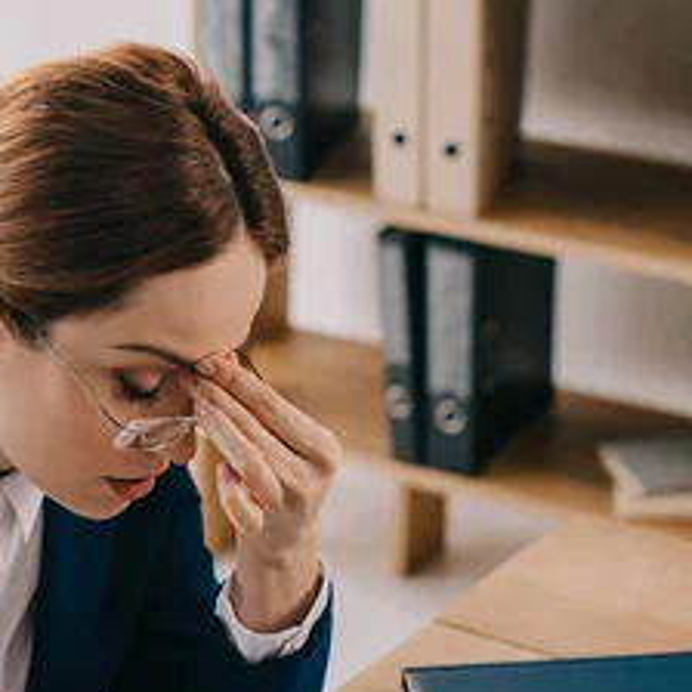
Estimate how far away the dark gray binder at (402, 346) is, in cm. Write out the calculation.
Edge pixels: (399, 229), (399, 461)
Real size ≈ 31.7 cm
Apparent size = 461 - 229 = 232 px
Focal length ≈ 2320 px
Depth = focal length × real size / apparent size = 2320 × 31.7 / 232 = 317.0 cm
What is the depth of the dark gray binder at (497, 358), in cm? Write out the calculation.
Edge pixels: (476, 244), (476, 475)
Real size ≈ 31.2 cm
Apparent size = 475 - 244 = 231 px
Depth = focal length × real size / apparent size = 2320 × 31.2 / 231 = 313.4 cm
